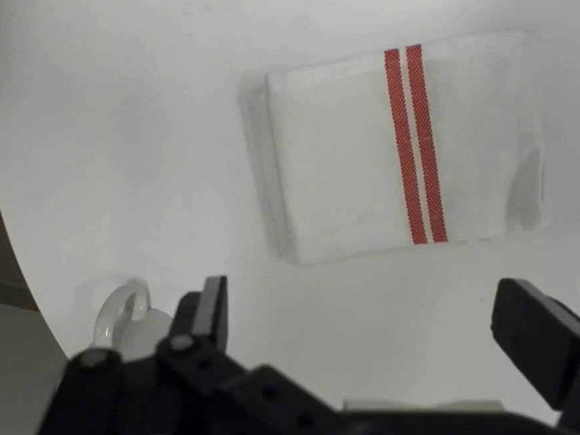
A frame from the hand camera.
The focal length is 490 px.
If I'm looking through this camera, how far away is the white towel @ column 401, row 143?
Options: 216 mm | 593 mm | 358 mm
358 mm
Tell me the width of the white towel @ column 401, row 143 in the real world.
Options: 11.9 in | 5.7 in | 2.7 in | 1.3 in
5.7 in
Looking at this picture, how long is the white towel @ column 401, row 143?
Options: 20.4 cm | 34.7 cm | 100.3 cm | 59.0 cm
20.4 cm
